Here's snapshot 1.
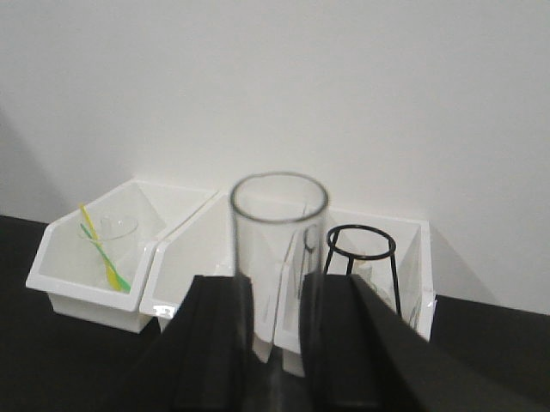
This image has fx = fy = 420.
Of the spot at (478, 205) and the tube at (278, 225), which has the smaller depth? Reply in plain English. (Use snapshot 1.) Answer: Weighing the spot at (478, 205) against the tube at (278, 225) for camera distance, the nearer is the tube at (278, 225).
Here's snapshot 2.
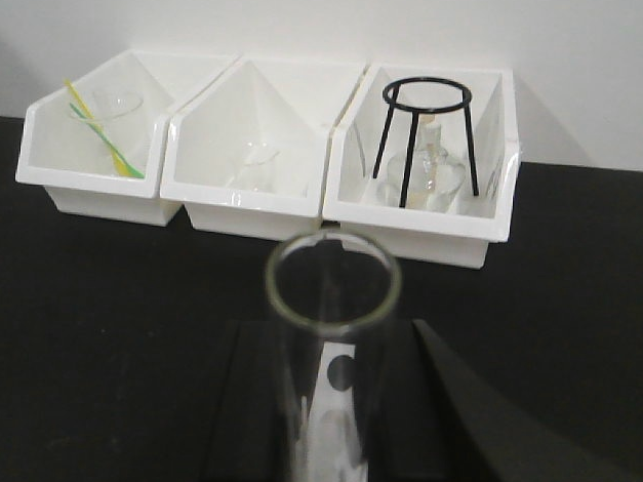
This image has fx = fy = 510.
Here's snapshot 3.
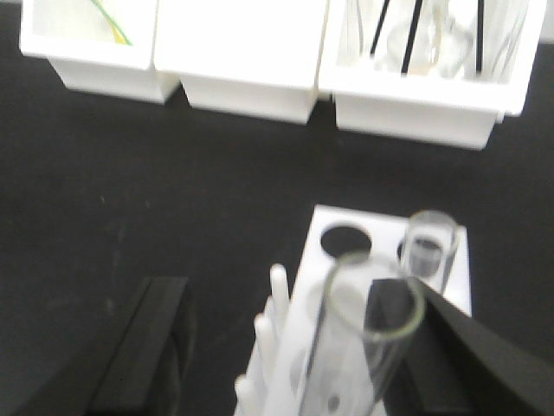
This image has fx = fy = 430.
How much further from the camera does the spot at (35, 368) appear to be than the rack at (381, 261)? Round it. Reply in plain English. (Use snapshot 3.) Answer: The difference in camera distance, the spot at (35, 368) minus the rack at (381, 261), is 16 cm.
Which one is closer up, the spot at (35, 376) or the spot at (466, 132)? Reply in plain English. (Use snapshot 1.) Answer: Comparing how far the spot at (35, 376) and the spot at (466, 132) are from the camera, the nearer is the spot at (35, 376).
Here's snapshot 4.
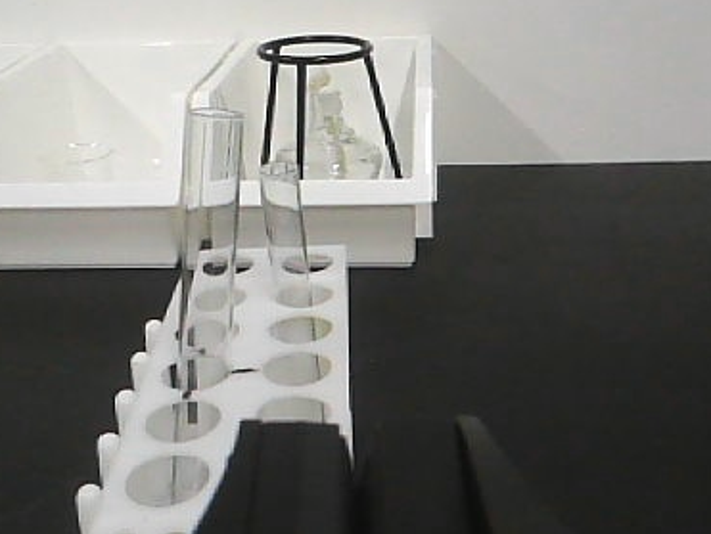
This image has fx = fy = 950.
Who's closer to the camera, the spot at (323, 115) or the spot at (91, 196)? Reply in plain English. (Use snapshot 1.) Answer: The spot at (323, 115) and the spot at (91, 196) differ in depth, and the closer of them is the spot at (323, 115).
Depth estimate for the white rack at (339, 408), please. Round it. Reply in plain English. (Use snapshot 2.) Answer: The white rack at (339, 408) appears at a camera distance of 9 cm.
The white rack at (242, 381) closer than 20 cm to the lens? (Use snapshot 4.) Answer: No
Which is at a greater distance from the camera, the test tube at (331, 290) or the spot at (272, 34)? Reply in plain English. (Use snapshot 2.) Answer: Of the test tube at (331, 290) and the spot at (272, 34), the more remote from the camera is the spot at (272, 34).
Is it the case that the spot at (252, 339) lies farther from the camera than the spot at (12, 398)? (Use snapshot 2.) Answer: No
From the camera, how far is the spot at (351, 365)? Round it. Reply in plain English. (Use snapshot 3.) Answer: The estimated depth of the spot at (351, 365) from the camera is 9 cm.
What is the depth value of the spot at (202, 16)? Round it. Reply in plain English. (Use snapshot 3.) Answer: The z-distance from the camera to the spot at (202, 16) is 42 cm.
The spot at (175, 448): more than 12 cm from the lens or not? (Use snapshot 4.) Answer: Yes
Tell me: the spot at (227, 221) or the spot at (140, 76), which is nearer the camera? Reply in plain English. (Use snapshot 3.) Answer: Of the spot at (227, 221) and the spot at (140, 76), the lower depth value goes to the spot at (227, 221).
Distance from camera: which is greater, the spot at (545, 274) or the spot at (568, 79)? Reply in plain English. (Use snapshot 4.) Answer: As for the spot at (545, 274) and the spot at (568, 79), the farther away is the spot at (568, 79).
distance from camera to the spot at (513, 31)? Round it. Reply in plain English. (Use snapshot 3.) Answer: The spot at (513, 31) has a depth from the camera of 35 cm.
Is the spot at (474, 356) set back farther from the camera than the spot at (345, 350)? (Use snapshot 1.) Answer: Yes
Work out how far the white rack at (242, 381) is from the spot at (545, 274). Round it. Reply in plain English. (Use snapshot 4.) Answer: The direct distance between the white rack at (242, 381) and the spot at (545, 274) works out to 35 cm.
